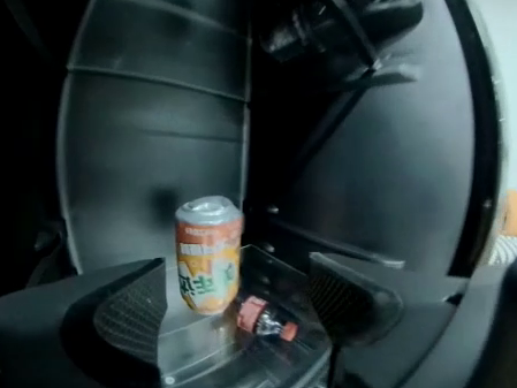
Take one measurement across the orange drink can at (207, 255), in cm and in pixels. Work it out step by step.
Physical size ≈ 5.5 cm
Opposite edges: (176, 255), (240, 255)
Size in pixels = 240 - 176 = 64 px
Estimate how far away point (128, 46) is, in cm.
15.3
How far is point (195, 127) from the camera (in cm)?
22.5
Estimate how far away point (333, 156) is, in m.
0.182
